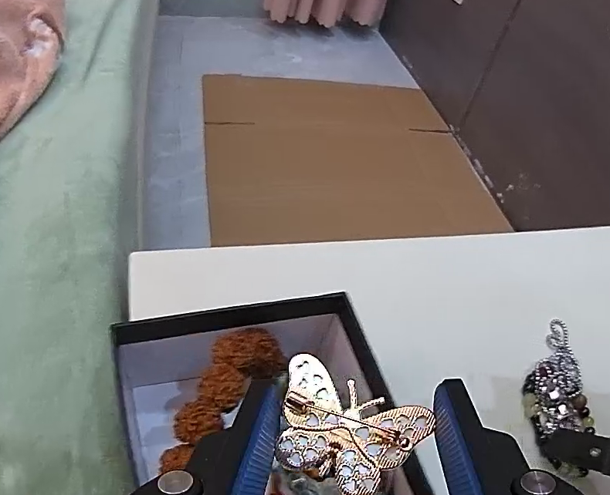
> From the camera's point of view, is the spot at <87, 17> or the spot at <194, 105> farther away?
The spot at <194, 105>.
> Where along the depth axis is the spot at <120, 373>, counting from the camera? (Unit: inches)
6.5 in.
> Am I right that the spot at <82, 358> is closer to the camera than the spot at <608, 128>, or not? Reply YES or NO.
YES.
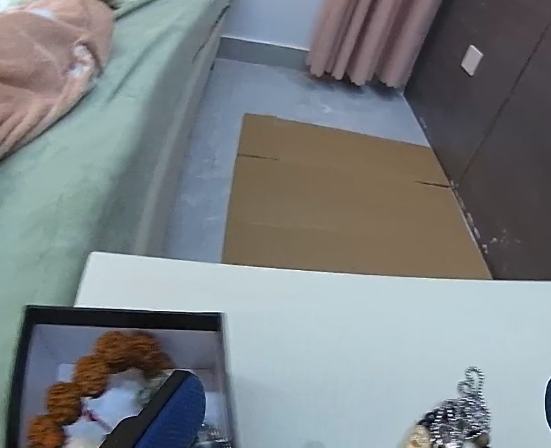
> From the camera's point of view, is the spot at <533, 419> or the spot at <139, 342> farther away?
The spot at <533, 419>.
> Where along the depth axis is the spot at <528, 167>, counting from the camera? (Unit: inches)
33.9 in.
> Am I right that the spot at <455, 0> is closer to the camera than the spot at <175, 45>, or not? Reply YES or NO.
NO.
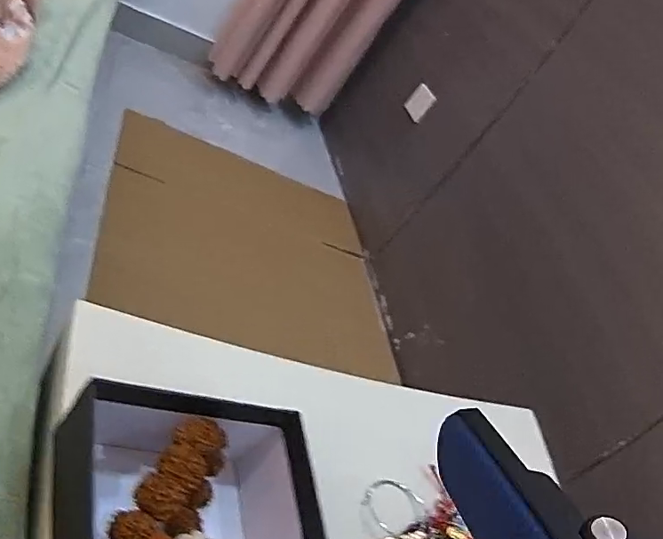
> From the camera's point of view, is the spot at <592, 176> or the spot at <484, 68> farther away?
The spot at <484, 68>.
> Where along the depth axis is the spot at <59, 528>, counting from the camera? (Unit: inches)
6.3 in.
> Am I right that the spot at <233, 325> is closer to the camera than the spot at <436, 295>, or not? Reply YES or NO.
YES.
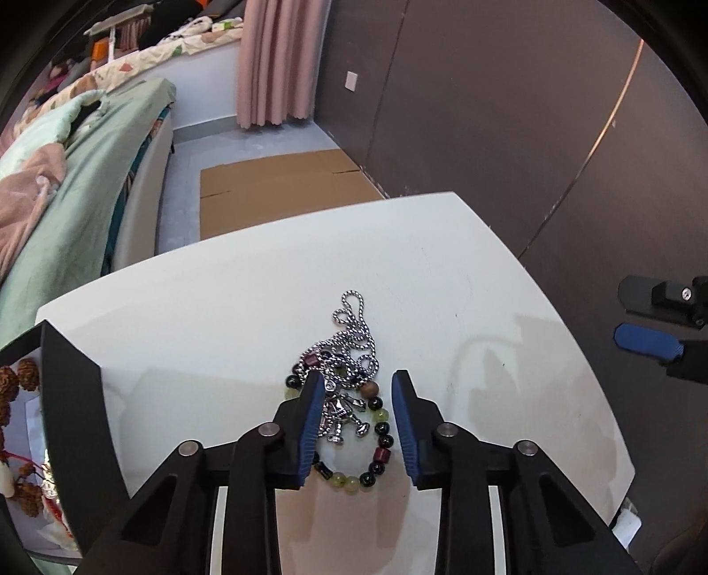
> From the camera's point of view, is the spot at <398, 503> or the spot at <471, 162> farther away?
The spot at <471, 162>.
> Where along the depth axis is the spot at <524, 141>, counting from the camera? (Unit: inches)
17.0 in.
> Am I right that the spot at <390, 304> is closer to the camera than the spot at <252, 333>, or not? Reply YES or NO.
NO.
